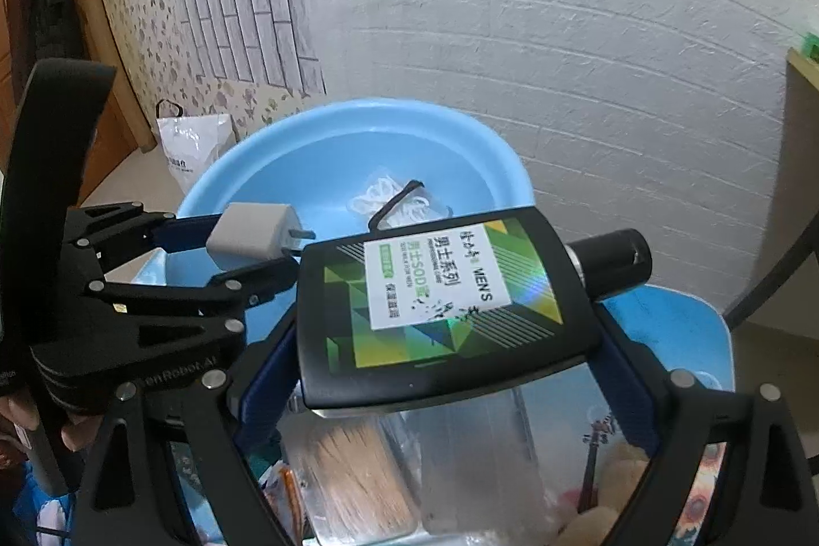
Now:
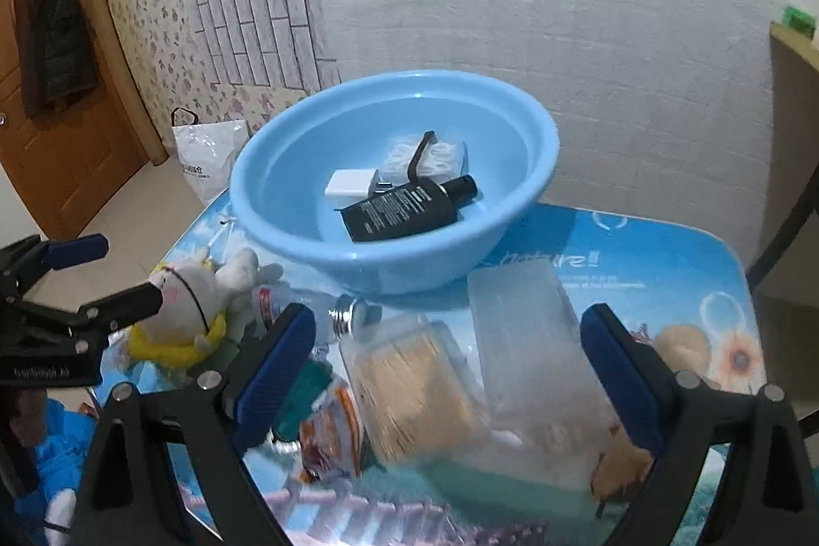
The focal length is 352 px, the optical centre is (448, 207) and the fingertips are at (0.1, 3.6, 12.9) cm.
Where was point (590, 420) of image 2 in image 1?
[531, 524]
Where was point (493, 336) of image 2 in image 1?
[436, 437]
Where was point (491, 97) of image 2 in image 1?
[467, 138]
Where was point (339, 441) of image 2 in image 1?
[281, 522]
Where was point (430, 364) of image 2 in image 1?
[373, 454]
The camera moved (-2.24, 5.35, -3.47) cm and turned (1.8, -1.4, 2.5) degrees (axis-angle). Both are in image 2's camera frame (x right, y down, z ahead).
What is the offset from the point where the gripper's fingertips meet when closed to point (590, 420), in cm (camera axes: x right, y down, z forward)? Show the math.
Match in image 1: (531, 524)
Lens distortion: too large to triangulate
Estimated depth ≈ 15.7 cm
Right of the camera ≈ 7.8 cm
Down from the camera ≈ 11.8 cm
Offset = (right, down, depth) - fingertips = (7.8, 11.8, 15.7) - (0.1, 3.6, 12.9) = (7.7, 8.2, 2.8) cm
Between the fingers? no
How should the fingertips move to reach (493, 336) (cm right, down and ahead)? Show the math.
Match in image 1: (436, 437)
Lens distortion: too large to triangulate
Estimated depth ≈ 18.2 cm
Right of the camera ≈ 2.4 cm
Down from the camera ≈ 7.1 cm
Offset = (right, down, depth) - fingertips = (2.4, 7.1, 18.2) - (0.1, 3.6, 12.9) = (2.3, 3.5, 5.3) cm
Between the fingers? no
